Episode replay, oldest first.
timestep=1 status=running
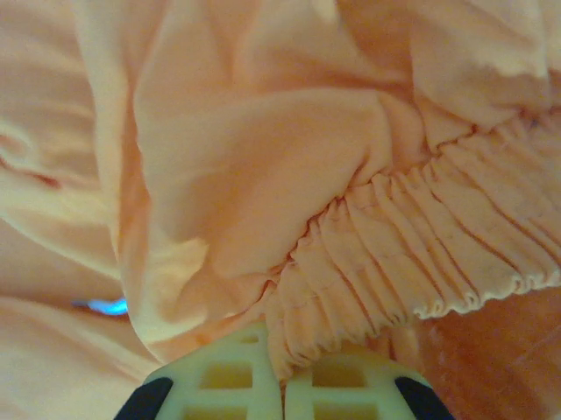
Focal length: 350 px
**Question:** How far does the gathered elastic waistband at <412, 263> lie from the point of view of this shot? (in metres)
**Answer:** 0.078

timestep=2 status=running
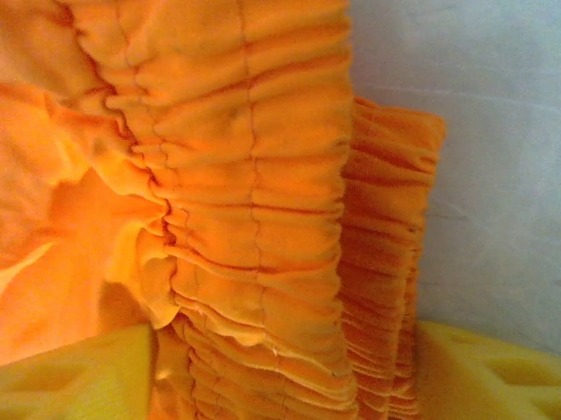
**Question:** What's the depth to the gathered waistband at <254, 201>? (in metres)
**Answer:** 0.068

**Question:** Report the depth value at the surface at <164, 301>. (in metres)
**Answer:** 0.084

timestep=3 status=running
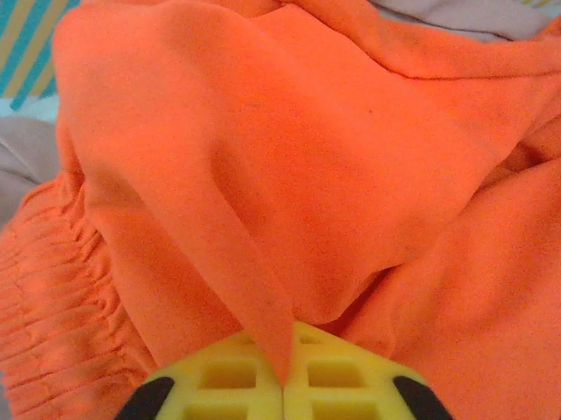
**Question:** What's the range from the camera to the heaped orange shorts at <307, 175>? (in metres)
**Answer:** 0.101

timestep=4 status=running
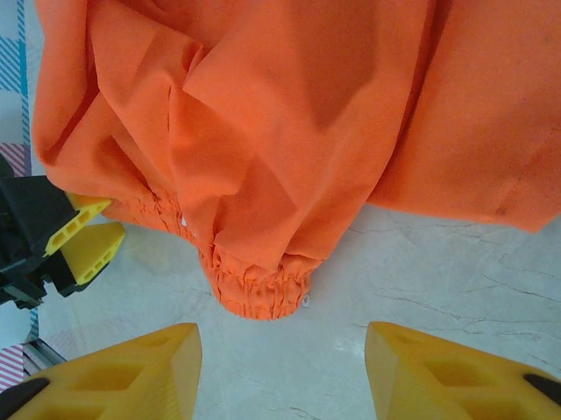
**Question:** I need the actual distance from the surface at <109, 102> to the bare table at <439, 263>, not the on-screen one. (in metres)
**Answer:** 0.174

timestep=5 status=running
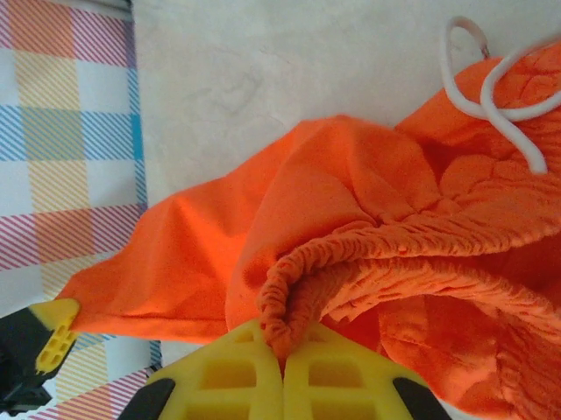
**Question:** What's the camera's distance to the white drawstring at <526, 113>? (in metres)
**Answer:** 0.160

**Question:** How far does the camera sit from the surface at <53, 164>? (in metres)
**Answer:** 0.584

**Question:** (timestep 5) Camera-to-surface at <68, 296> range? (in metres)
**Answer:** 0.345

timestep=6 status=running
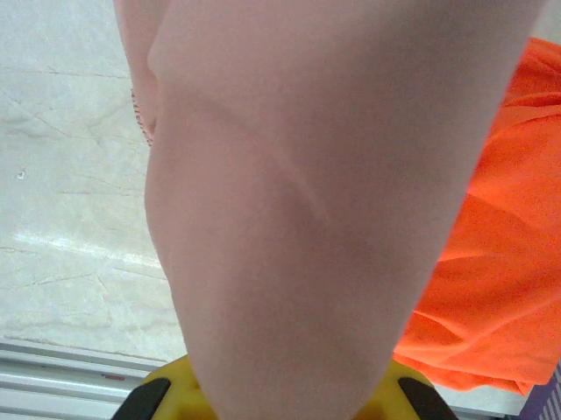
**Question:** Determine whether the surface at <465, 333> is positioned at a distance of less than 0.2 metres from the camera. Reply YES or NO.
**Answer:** NO.

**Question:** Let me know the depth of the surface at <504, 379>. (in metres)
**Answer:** 0.332

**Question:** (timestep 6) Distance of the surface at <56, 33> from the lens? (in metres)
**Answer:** 0.268

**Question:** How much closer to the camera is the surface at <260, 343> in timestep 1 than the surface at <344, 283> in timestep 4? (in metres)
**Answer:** 0.108

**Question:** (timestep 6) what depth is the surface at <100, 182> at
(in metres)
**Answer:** 0.301

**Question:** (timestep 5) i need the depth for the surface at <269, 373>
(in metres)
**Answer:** 0.064

